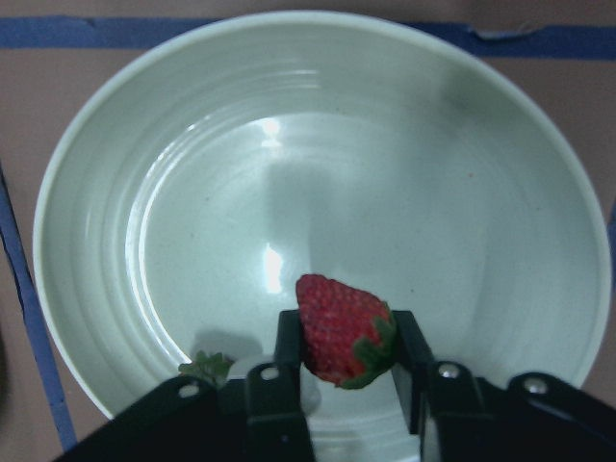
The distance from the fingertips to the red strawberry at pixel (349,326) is 2.4 centimetres.
